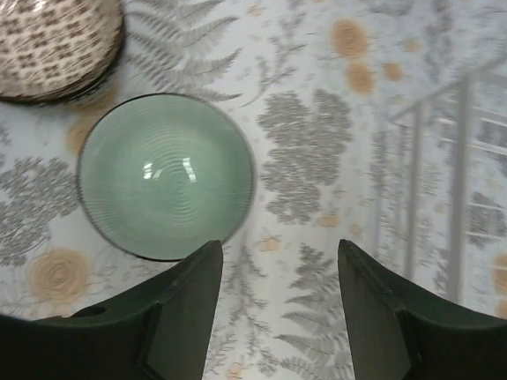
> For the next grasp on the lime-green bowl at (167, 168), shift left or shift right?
For the lime-green bowl at (167, 168), it's left.
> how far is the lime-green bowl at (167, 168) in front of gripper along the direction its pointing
Roughly 10.6cm ahead of the tips.
